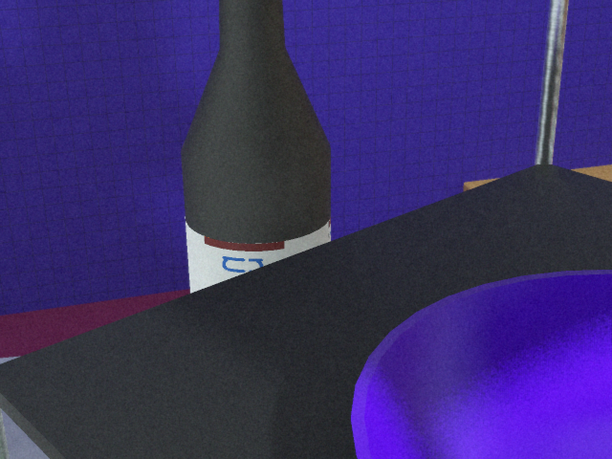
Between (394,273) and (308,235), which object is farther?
(308,235)

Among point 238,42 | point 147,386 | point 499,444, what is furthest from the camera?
point 238,42

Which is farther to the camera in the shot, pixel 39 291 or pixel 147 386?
pixel 39 291

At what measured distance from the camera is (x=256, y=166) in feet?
1.40

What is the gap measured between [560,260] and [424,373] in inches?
5.07

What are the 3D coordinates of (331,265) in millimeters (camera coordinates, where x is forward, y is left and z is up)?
(343, -10, -14)

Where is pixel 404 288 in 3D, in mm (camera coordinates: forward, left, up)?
(325, -35, -21)

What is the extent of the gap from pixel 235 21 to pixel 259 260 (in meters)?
0.11

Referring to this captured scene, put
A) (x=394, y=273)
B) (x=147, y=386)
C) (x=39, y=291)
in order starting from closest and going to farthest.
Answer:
(x=147, y=386) → (x=394, y=273) → (x=39, y=291)

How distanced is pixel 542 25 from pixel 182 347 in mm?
2719

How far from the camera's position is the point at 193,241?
0.46 meters

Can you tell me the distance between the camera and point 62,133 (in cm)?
251.1

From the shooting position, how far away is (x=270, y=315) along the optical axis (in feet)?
1.01

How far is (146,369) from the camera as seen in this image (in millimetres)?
277

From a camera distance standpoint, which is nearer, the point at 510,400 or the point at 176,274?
the point at 510,400

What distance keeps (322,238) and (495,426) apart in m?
0.23

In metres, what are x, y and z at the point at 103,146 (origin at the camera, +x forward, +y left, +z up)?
(2.559, 0.571, 0.234)

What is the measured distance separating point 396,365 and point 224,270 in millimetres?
228

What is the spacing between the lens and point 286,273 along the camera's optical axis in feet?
1.10

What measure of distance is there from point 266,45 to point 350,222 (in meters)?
2.46

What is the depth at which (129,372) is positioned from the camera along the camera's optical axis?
0.28m

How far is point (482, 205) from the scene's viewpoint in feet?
1.30

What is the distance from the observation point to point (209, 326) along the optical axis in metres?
0.30
